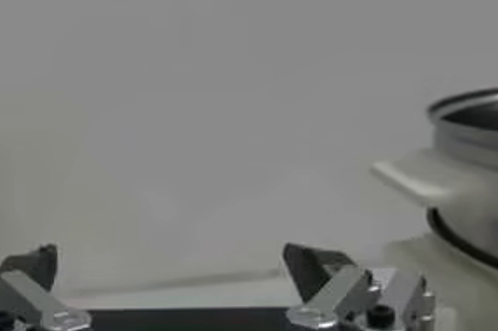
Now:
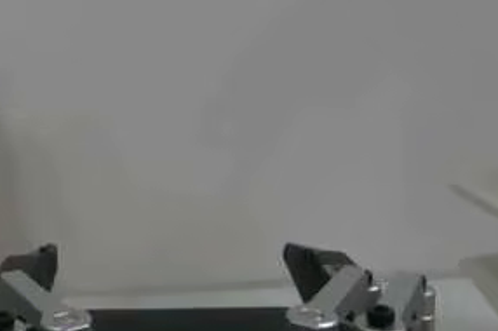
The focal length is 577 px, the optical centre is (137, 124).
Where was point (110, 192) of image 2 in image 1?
[48, 194]
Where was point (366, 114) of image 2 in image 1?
[302, 106]
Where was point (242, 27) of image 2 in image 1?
[177, 22]
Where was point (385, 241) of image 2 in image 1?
[325, 233]
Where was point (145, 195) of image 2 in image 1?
[84, 196]
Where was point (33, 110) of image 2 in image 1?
out of view
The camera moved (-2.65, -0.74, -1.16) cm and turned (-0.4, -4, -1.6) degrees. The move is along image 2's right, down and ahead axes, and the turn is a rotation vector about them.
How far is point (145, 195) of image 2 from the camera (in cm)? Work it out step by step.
Same point in image 1: (84, 196)
Lens distortion: small
Without the rotation = (84, 196) rotated by (0.4, 4, 1.6) degrees = (123, 191)
Parallax in x = 123 - 145 = -22 px
Pixels from centre = 123 - 137 = -14 px
Depth = (focal length * move right - pixels from centre * move ahead) / parallax = (577 * (-2.65) - (-14) * (-1.16)) / (-22) = (-1529.05 - 16.24) / (-22) = -1545.29 / (-22) = 70.2 cm
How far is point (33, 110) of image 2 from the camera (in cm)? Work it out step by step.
Same point in image 1: out of view, so can't triangulate
Depth: about 70.5 cm
